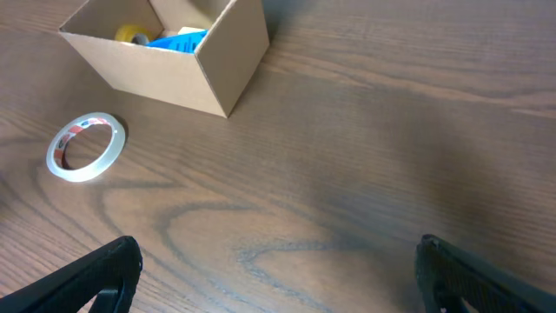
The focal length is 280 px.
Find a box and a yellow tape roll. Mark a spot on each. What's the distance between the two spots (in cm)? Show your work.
Box: at (197, 81), depth ~ 29.3 cm
Yellow tape roll: at (134, 34), depth ~ 38.1 cm
Difference in the image plane ~ 14.2 cm
Depth difference = 38.1 - 29.3 = 8.8 cm
Distance = sqrt(difference in the image plane**2 + depth difference**2) = sqrt(14.2**2 + 8.8**2) = 16.7 cm
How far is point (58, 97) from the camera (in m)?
0.41
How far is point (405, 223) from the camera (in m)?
0.25
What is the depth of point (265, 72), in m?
0.37
